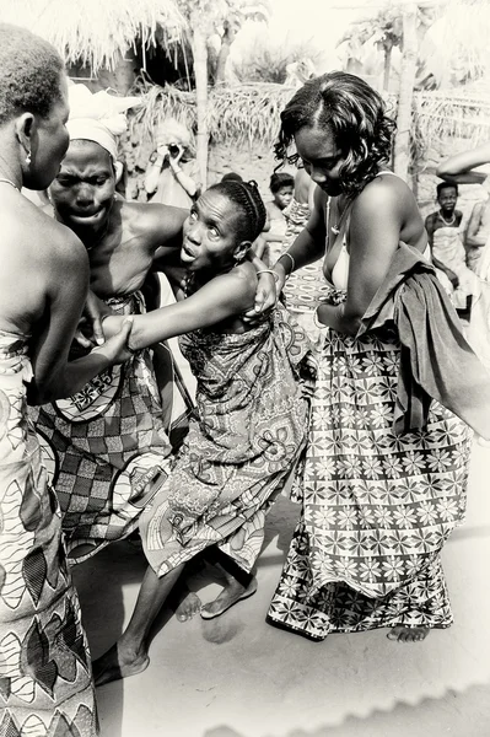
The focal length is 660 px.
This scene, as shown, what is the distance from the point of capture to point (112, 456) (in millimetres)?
2504

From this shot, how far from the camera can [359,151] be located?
2131 millimetres

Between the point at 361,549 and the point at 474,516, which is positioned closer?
the point at 361,549

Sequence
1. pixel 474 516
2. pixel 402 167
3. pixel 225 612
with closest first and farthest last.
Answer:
pixel 225 612 → pixel 474 516 → pixel 402 167

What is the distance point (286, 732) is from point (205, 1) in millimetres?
10003

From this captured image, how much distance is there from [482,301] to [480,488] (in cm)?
111

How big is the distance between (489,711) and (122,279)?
202 cm

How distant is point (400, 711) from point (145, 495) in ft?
3.86

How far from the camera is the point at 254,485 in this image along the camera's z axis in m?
2.55

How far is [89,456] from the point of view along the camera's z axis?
2484 millimetres

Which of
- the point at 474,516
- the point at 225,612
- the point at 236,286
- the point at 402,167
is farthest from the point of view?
the point at 402,167

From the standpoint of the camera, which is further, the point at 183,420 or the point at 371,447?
the point at 183,420

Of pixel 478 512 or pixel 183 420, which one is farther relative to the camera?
pixel 478 512

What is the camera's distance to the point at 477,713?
2.26m

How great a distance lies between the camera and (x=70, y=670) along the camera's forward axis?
1.59 metres

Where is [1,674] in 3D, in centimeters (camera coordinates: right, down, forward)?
(-54, 68, 147)

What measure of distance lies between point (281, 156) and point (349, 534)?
142cm

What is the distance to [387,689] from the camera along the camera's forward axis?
2.37 meters

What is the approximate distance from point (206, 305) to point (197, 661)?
1.34 metres

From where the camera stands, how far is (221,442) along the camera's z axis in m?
2.52

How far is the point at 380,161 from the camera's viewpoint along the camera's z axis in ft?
7.29

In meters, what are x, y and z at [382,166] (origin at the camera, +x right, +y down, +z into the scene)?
(0.47, -0.69, 2.26)

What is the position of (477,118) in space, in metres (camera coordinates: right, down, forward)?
(3.53, -3.80, 10.07)
